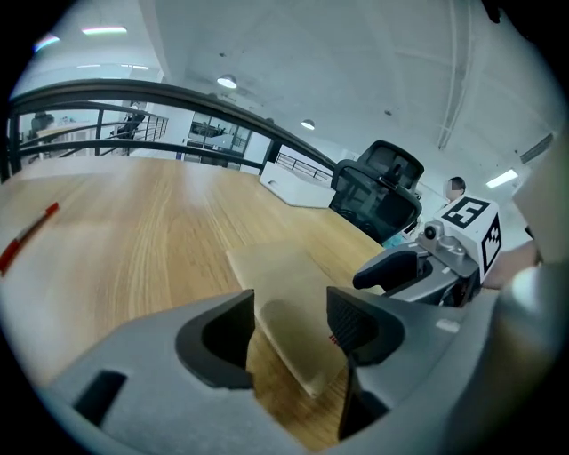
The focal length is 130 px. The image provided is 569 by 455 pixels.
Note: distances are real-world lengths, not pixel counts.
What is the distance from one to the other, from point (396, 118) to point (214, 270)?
529.4 cm

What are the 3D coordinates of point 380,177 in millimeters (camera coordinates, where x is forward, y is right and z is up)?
(551, 433, 227)

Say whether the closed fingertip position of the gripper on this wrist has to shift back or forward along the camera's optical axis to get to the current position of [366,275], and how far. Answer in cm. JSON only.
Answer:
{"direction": "forward", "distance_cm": 4.9}

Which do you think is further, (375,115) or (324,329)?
(375,115)

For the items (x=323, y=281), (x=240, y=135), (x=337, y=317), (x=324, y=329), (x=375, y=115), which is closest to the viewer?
(x=337, y=317)

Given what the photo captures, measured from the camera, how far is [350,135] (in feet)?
12.882

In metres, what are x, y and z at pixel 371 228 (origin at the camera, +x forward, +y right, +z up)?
(0.729, 0.488, -0.025)

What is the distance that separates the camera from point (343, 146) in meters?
4.271

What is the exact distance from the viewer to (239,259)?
0.519 ft

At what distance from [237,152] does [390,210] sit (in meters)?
7.622

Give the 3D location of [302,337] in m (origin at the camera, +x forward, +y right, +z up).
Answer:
(0.103, 0.012, -0.105)

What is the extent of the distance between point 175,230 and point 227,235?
0.072m

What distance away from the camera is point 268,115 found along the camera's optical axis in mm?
5109

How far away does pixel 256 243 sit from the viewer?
202mm

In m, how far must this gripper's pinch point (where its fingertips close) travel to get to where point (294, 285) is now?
0.050

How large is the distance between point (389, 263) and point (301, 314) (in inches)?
5.44

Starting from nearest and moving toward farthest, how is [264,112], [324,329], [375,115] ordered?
[324,329] < [375,115] < [264,112]

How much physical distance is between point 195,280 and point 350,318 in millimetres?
137

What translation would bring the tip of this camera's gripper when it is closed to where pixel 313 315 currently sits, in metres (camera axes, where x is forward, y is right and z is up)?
(0.021, 0.019, -0.048)

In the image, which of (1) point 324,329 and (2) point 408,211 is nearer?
(1) point 324,329

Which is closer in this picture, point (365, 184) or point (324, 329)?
point (324, 329)

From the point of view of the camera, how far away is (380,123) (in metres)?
3.111

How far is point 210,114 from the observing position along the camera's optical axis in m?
0.415

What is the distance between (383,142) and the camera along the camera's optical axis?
19.74 inches

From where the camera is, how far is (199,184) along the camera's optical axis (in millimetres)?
284

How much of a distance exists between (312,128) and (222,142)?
14.568ft

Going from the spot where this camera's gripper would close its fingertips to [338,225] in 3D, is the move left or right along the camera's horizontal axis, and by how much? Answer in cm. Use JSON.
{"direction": "right", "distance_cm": 16.0}
